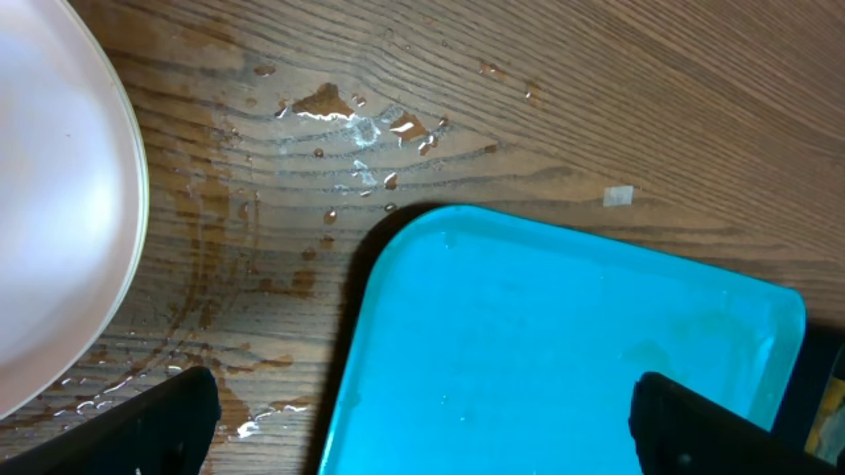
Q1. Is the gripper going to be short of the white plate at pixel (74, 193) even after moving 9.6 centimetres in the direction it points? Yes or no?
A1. No

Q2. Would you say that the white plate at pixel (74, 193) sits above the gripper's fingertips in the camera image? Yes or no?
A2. Yes

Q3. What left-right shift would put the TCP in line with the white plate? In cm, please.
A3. Left 12.7 centimetres

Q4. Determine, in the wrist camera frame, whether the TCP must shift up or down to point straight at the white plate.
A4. Up

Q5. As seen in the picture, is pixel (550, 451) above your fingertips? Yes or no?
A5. No

